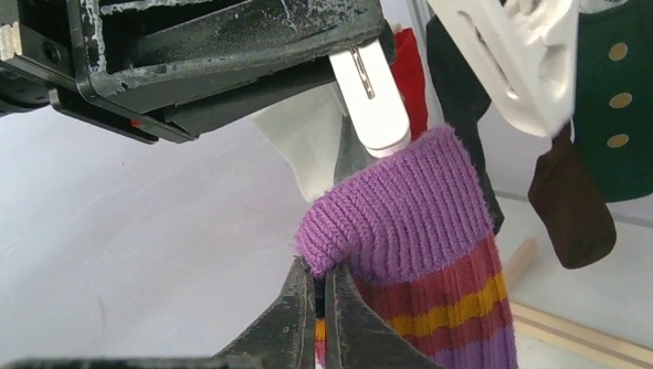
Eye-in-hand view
### Ranking the surface at (112,193) and the purple-striped sock located at (429,248) by distance from the camera, which comes out farther?
The surface at (112,193)

### Find the depth of the surface at (156,187).
0.575 meters

### depth from camera for the surface at (115,208)
0.552 meters

### Give an estimate of the distance between the purple-striped sock located at (429,248) and the surface at (156,187).
0.491 meters

### Which is nearer to the camera, would you say: the surface at (650,244) or the surface at (112,59)?
The surface at (112,59)

### Camera distance of the surface at (183,341)?
0.618 meters

